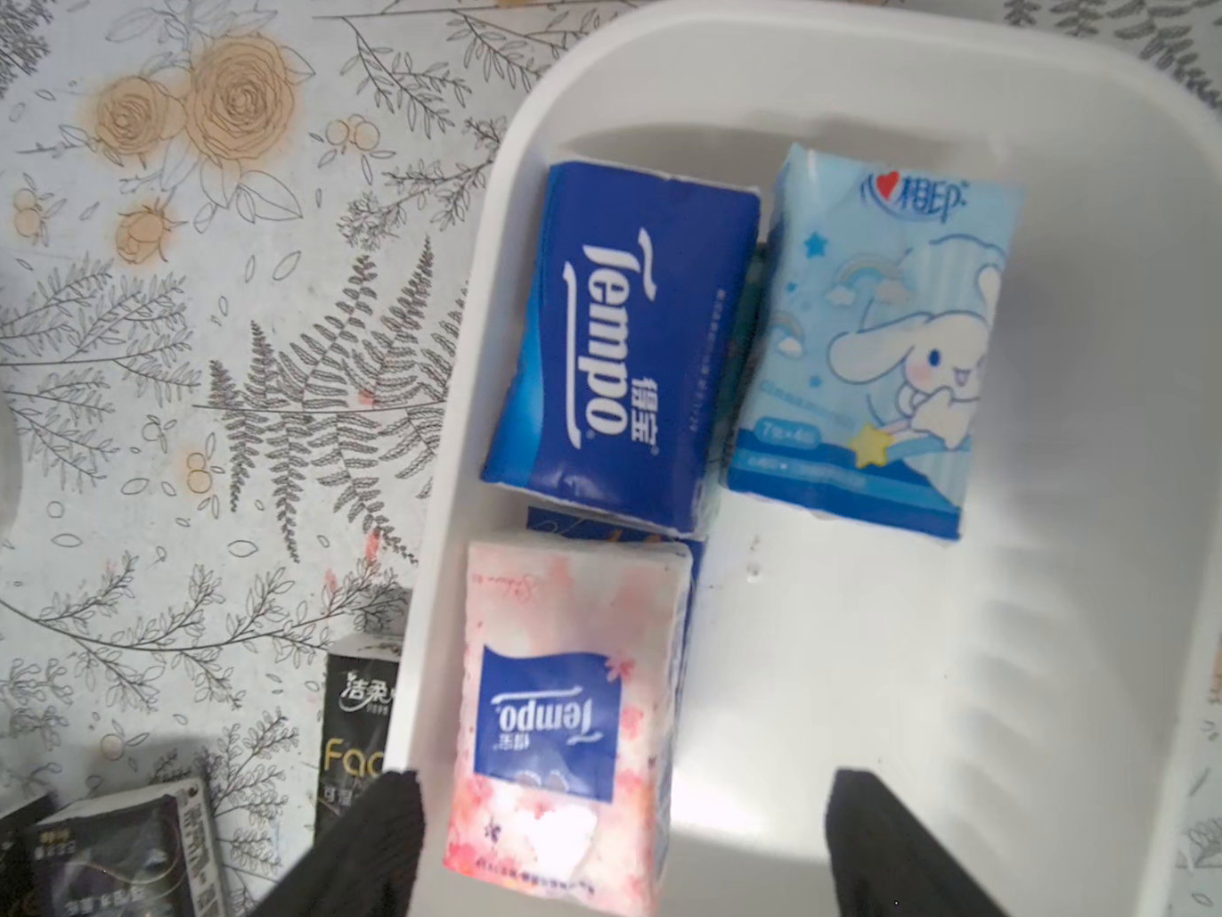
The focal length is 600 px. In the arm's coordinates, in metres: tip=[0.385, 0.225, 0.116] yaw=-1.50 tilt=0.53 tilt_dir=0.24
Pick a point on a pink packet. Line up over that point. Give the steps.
Pink packet: at (564, 724)
Going straight down, the gripper lands at: (642, 724)
Gap right in the image ≈ -0.017 m
Gap up in the image ≈ -0.001 m
Image right, in the arm's axes = (cos(yaw), sin(yaw)) = (cos(-1.50), sin(-1.50)) = (0.071, -0.997)
Image up, in the arm's axes = (-sin(yaw), cos(yaw)) = (0.997, 0.071)
Move = gap right × image right + gap up × image up = -0.017 × (0.071, -0.997) + (-0.001) × (0.997, 0.071) = (-0.002, 0.017) m
New position = tip + move = (0.385, 0.225) + (-0.002, 0.017) = (0.383, 0.242) m
Distance to move = √((-0.002)² + 0.017²) = 0.017 m
Lined up already (within 0.02 m)? 0.017 < 0.02, so yes
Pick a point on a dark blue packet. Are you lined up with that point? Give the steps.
Dark blue packet: at (624, 345)
Going straight down, the gripper lands at: (642, 724)
Gap right in the image ≈ -0.005 m
Gap up in the image ≈ 0.077 m
Image right, in the arm's axes = (cos(yaw), sin(yaw)) = (cos(-1.50), sin(-1.50)) = (0.071, -0.997)
Image up, in the arm's axes = (-sin(yaw), cos(yaw)) = (0.997, 0.071)
Move = gap right × image right + gap up × image up = -0.005 × (0.071, -0.997) + 0.077 × (0.997, 0.071) = (0.076, 0.010) m
New position = tip + move = (0.385, 0.225) + (0.076, 0.010) = (0.461, 0.235) m
Distance to move = √(0.076² + 0.010²) = 0.077 m
Lined up (within 0.02 m)? 0.077 ≥ 0.02, so no
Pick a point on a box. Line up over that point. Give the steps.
Box: at (981, 668)
Going straight down, the gripper lands at: (642, 724)
Gap right in the image ≈ 0.098 m
Gap up in the image ≈ -0.002 m
Image right, in the arm's axes = (cos(yaw), sin(yaw)) = (cos(-1.50), sin(-1.50)) = (0.071, -0.997)
Image up, in the arm's axes = (-sin(yaw), cos(yaw)) = (0.997, 0.071)
Move = gap right × image right + gap up × image up = 0.098 × (0.071, -0.997) + (-0.002) × (0.997, 0.071) = (0.005, -0.098) m
New position = tip + move = (0.385, 0.225) + (0.005, -0.098) = (0.390, 0.127) m
Distance to move = √(0.005² + (-0.098)²) = 0.098 m
Lined up already (within 0.02 m)? 0.098 ≥ 0.02, so no
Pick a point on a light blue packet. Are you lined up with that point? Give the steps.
Light blue packet: at (878, 336)
Going straight down, the gripper lands at: (642, 724)
Gap right in the image ≈ 0.050 m
Gap up in the image ≈ 0.078 m
Image right, in the arm's axes = (cos(yaw), sin(yaw)) = (cos(-1.50), sin(-1.50)) = (0.071, -0.997)
Image up, in the arm's axes = (-sin(yaw), cos(yaw)) = (0.997, 0.071)
Move = gap right × image right + gap up × image up = 0.050 × (0.071, -0.997) + 0.078 × (0.997, 0.071) = (0.081, -0.044) m
New position = tip + move = (0.385, 0.225) + (0.081, -0.044) = (0.466, 0.181) m
Distance to move = √(0.081² + (-0.044)²) = 0.092 m
Lined up (within 0.02 m)? 0.092 ≥ 0.02, so no
